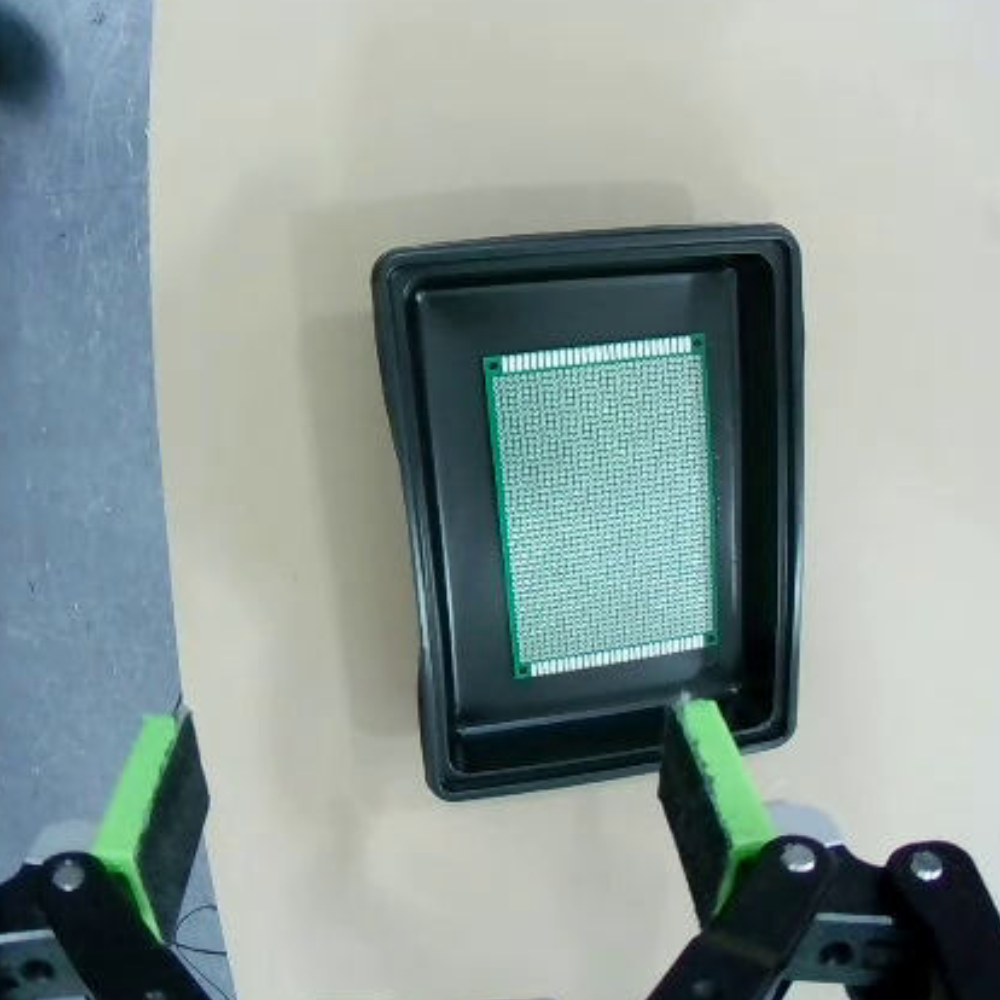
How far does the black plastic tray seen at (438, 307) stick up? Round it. 0.03 metres.
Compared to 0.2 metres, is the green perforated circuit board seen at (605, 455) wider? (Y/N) N.
